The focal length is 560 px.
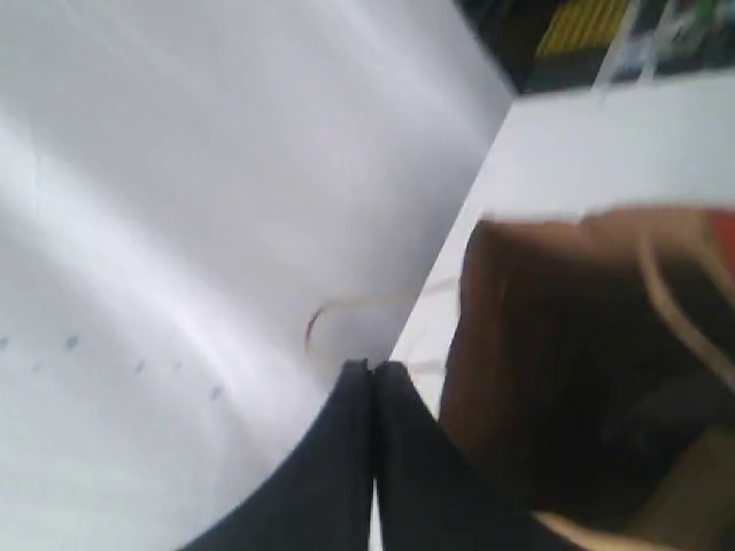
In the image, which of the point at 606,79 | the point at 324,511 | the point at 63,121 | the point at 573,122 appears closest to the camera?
the point at 324,511

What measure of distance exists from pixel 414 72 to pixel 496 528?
879 millimetres

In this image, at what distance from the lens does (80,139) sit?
1.805 ft

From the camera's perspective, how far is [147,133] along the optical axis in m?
0.594

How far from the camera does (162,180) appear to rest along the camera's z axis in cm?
60.8

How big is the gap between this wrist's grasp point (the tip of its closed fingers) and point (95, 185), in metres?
0.528

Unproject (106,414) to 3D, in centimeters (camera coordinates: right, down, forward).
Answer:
(-27.7, 17.6, 60.9)

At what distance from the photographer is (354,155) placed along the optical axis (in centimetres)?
81.2

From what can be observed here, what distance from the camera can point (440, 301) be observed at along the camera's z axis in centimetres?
79.4

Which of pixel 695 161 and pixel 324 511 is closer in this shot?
pixel 324 511

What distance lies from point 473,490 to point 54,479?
2.096ft

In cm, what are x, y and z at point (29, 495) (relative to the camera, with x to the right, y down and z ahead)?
(-33.4, 24.3, 56.6)

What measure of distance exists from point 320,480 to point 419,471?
1.3 centimetres

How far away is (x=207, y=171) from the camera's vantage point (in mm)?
643

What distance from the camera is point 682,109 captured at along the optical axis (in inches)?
29.54

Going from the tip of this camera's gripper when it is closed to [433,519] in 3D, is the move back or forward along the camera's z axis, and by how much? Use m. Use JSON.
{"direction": "back", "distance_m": 0.055}

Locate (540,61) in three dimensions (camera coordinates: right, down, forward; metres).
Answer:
(0.796, -0.862, 2.598)

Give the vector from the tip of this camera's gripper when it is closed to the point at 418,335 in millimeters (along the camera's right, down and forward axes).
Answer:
(71, 86, 658)

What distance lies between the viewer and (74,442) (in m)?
0.589

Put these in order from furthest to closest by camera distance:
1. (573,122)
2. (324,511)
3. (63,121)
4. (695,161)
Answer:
(573,122), (695,161), (63,121), (324,511)

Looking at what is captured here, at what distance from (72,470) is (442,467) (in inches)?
24.95

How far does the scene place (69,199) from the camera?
0.551 m

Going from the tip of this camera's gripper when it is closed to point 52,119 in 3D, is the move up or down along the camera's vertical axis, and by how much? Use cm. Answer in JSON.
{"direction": "up", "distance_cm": 15.3}

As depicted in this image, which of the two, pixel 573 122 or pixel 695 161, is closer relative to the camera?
pixel 695 161

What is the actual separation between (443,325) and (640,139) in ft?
1.188

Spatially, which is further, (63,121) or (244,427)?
(244,427)

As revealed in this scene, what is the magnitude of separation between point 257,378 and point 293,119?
335 mm
